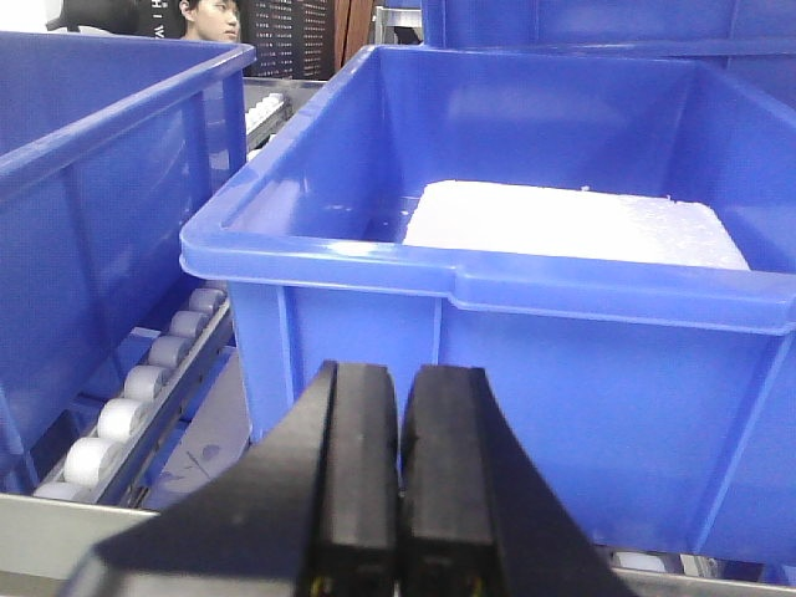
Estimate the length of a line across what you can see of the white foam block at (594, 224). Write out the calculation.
True size: about 24.1 cm
Edge pixels: (415, 211), (728, 234)
Size in the image = sqrt((728 - 415)^2 + (234 - 211)^2) = 314 px
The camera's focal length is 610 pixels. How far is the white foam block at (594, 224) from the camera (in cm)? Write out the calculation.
Depth = focal length * true size / size in the image = 610 * 24.1 / 314 = 46.8 cm
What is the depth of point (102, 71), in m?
0.648
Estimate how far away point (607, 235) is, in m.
0.472
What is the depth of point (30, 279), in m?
0.353
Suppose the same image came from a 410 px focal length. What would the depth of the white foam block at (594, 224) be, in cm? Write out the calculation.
Depth = focal length * true size / size in the image = 410 * 24.1 / 314 = 31.5 cm
